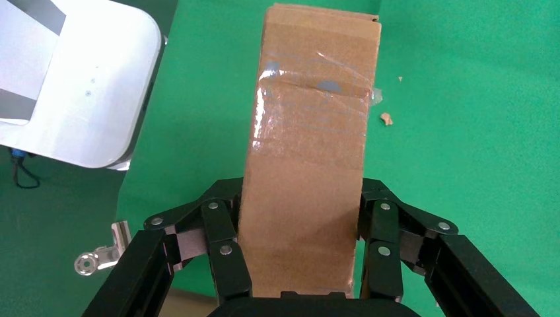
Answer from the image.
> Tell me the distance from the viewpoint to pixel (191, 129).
Along the camera's viewing axis, pixel (191, 129) is 37.5 centimetres out.
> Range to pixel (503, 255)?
Looking through the camera, pixel (503, 255) is about 36.6 centimetres away.
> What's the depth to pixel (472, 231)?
The camera depth at pixel (472, 231) is 36.5 centimetres.
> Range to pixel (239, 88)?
The z-distance from the camera to pixel (239, 88) is 37.8 centimetres.
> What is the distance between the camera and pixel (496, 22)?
Looking through the camera, pixel (496, 22) is about 39.4 centimetres away.
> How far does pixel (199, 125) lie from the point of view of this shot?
Pixel (199, 125) lies at roughly 37.5 centimetres from the camera.
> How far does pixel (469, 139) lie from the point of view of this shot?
The range from the camera to pixel (469, 139) is 37.9 centimetres.
